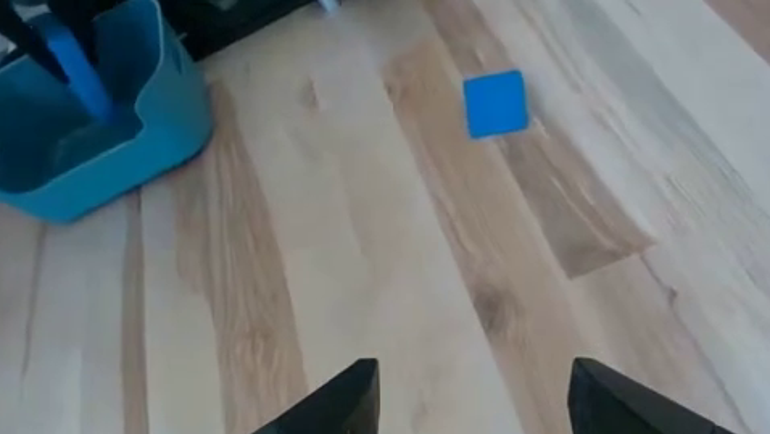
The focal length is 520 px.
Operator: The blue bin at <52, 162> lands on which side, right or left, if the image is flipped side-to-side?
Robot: right
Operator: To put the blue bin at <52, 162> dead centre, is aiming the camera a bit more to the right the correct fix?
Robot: no
